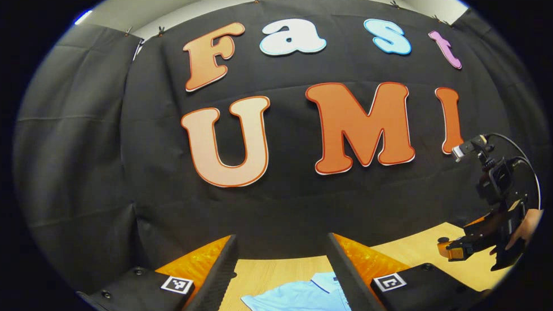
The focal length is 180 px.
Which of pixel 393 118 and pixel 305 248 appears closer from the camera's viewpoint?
pixel 393 118

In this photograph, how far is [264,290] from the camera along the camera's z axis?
438 mm

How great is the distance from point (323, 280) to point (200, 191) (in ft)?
1.91

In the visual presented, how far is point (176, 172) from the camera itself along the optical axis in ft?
2.13

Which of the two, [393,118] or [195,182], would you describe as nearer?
[393,118]

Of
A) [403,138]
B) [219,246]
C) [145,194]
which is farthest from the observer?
[145,194]

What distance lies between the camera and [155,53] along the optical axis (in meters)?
0.63

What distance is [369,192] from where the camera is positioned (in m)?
0.55

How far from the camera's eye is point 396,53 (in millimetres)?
478

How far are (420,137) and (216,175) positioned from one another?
75.7cm

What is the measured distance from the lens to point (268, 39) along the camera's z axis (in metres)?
0.55

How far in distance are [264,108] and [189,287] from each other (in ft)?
1.86

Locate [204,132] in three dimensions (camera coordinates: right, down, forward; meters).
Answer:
(-0.262, -0.096, 0.616)

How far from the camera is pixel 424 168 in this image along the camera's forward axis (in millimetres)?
499

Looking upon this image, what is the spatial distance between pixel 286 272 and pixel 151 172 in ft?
2.29

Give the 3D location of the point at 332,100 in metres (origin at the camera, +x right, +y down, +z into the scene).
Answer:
(0.178, -0.200, 0.531)

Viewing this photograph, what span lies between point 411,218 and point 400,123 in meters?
0.43

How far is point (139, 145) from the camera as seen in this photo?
1.995ft

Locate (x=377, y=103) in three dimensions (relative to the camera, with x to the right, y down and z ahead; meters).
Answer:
(0.329, -0.199, 0.505)

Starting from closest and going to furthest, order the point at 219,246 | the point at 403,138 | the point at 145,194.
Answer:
the point at 219,246 < the point at 403,138 < the point at 145,194

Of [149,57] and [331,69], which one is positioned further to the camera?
[149,57]

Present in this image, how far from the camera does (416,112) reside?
1.599 ft

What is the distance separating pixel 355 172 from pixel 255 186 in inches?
13.49
